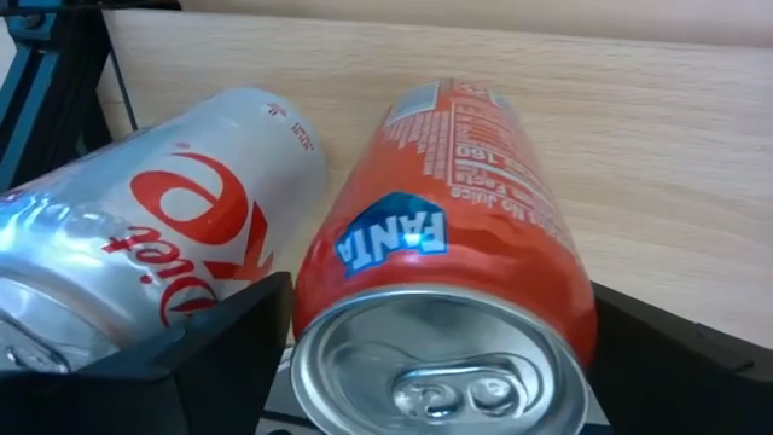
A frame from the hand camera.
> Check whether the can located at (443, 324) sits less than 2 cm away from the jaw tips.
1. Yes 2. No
2
